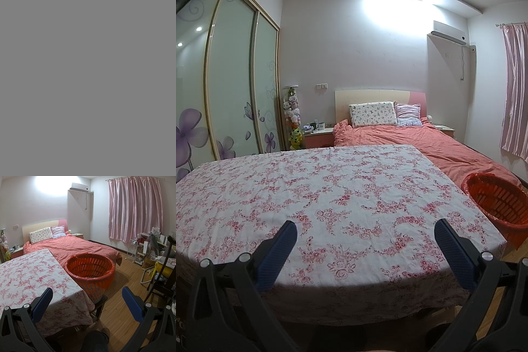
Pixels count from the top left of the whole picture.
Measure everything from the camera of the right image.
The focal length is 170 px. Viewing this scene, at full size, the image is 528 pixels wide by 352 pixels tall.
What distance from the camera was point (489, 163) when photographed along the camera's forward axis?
1.075 meters

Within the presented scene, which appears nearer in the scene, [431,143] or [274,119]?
[431,143]

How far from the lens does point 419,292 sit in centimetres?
20.0

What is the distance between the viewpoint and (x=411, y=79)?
228.6 centimetres

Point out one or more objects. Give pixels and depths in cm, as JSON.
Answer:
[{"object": "pink floral cloth", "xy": [313, 195], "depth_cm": 38.6}]

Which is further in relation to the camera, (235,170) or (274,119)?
(274,119)

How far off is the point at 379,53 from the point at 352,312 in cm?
285.5

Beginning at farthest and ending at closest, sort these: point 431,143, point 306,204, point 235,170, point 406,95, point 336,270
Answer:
point 406,95 → point 431,143 → point 235,170 → point 306,204 → point 336,270

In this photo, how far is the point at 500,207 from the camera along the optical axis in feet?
1.384

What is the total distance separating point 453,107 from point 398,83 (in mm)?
1191

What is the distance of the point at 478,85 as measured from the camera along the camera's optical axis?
211.0 centimetres

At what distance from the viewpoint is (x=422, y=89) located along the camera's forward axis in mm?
2359

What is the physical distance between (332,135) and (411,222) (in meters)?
2.059

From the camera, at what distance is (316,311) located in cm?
19.8

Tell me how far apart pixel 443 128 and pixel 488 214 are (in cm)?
261.8

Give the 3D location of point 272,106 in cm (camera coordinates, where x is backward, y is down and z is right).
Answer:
(-202.1, -97.7, -113.4)

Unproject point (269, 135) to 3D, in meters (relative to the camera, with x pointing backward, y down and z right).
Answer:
(-1.959, -0.518, -1.080)

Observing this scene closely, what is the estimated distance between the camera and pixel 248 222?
0.978 feet
